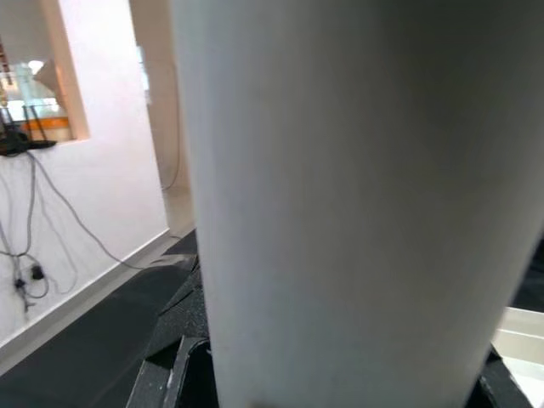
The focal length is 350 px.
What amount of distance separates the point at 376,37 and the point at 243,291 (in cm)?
3.8

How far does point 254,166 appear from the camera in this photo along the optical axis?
41 millimetres

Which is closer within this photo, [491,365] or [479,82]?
[479,82]

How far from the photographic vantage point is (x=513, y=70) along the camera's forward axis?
36 mm

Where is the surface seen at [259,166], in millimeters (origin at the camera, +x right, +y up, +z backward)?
(-2, 4, -41)

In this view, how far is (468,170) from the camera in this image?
3.9 centimetres

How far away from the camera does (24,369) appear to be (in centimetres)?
45.2

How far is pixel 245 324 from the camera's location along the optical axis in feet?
0.176

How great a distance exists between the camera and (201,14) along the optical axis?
0.036m

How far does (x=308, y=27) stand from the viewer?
0.035 meters

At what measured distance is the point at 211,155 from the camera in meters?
0.044

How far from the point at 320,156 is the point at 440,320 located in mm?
29

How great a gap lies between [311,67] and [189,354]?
5.2 cm

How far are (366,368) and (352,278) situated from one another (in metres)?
0.016

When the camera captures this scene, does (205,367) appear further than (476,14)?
Yes

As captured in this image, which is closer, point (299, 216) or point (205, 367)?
point (299, 216)

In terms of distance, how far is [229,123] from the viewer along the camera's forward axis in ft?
0.136

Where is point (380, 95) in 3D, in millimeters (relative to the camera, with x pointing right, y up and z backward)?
(11, 11, -35)

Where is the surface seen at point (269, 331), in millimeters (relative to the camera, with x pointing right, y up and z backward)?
(0, -20, -52)

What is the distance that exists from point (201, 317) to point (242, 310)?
1.6 centimetres
